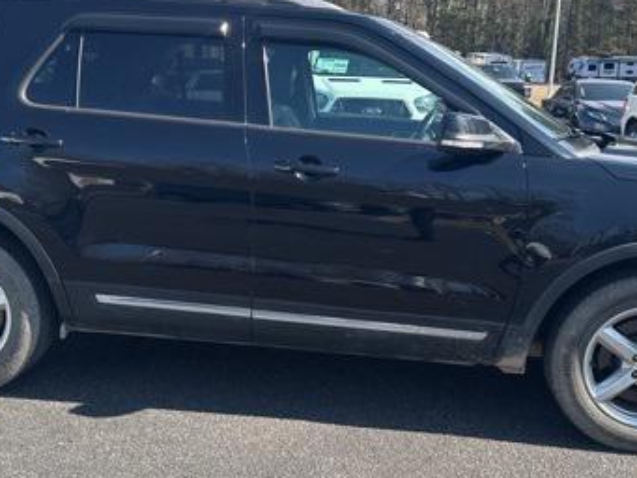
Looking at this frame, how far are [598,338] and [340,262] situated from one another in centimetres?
119

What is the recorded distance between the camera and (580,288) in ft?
11.9

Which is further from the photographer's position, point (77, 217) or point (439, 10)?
point (439, 10)

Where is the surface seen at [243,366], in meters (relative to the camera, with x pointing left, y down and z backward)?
(0.42, 0.71, -4.47)

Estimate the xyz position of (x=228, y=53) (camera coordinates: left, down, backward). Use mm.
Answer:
(422, -872, -3773)

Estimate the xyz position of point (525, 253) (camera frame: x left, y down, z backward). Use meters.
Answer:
(-0.91, 0.06, -3.55)

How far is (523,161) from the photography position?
11.6 feet

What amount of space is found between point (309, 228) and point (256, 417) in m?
0.97

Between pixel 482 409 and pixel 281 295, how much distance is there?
1195 millimetres

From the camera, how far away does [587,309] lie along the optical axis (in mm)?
3570

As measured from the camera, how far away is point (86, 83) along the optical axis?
12.6 feet

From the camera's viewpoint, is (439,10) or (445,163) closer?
(445,163)

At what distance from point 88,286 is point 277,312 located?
0.93 m

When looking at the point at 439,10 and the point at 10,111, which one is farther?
the point at 439,10

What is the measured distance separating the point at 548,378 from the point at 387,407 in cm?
80

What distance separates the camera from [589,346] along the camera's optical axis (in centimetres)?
359

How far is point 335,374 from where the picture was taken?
14.5ft

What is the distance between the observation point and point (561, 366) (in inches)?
142

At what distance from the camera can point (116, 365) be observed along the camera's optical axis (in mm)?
4453

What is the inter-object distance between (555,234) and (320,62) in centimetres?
135

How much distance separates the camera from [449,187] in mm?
3530
